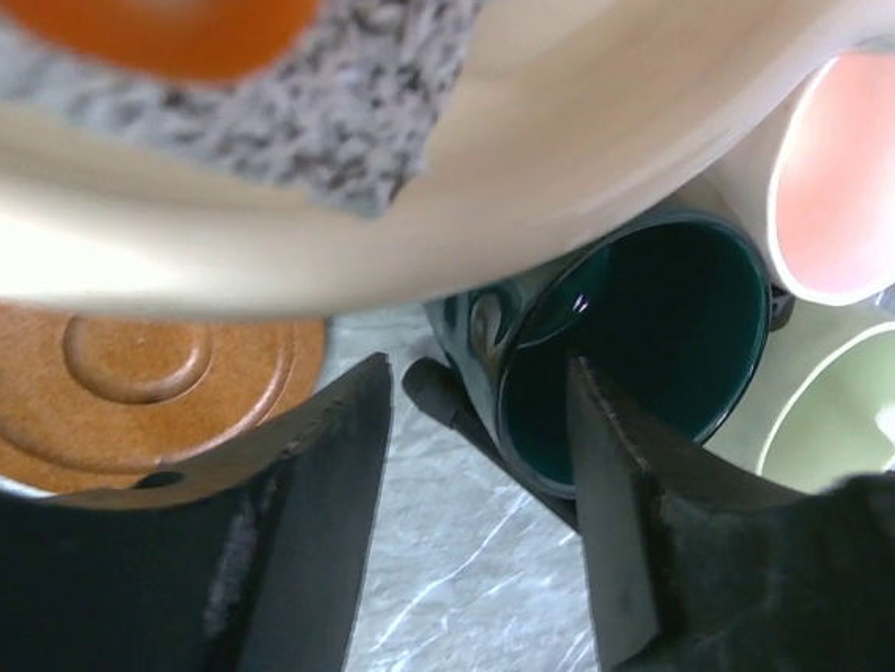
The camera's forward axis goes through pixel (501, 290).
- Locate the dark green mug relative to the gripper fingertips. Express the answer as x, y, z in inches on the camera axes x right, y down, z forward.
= (2.4, -0.6, 2.7)
